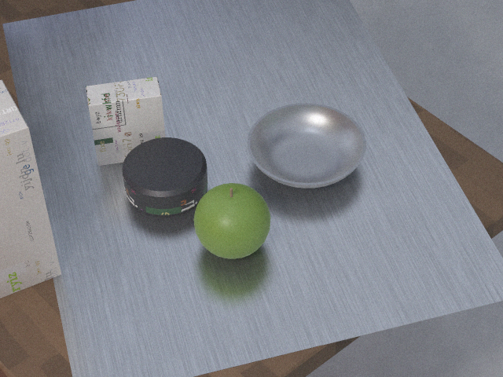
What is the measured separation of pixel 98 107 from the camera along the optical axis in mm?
1042

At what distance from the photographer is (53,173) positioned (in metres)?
1.093

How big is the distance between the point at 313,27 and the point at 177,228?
13.94 inches

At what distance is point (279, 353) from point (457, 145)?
0.329m

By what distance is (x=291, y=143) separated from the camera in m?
1.114

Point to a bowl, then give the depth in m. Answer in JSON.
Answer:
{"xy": [306, 144], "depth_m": 1.112}

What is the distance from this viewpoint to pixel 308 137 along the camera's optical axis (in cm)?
112.1

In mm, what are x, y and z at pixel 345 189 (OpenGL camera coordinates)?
(96, -1, -1072)

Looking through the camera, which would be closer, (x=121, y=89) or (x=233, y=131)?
(x=121, y=89)

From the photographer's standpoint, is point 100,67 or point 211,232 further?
point 100,67

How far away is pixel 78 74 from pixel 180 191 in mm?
256

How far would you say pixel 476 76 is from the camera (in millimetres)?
2135

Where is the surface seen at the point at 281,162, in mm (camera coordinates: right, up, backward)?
(32, 28, -1095)

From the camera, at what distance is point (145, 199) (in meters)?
1.032

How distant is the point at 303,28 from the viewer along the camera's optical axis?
125.8cm

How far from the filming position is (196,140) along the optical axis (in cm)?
112.5

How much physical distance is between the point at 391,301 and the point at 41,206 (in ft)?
1.086

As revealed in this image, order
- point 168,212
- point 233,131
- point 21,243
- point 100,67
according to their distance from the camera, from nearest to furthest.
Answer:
point 21,243 → point 168,212 → point 233,131 → point 100,67
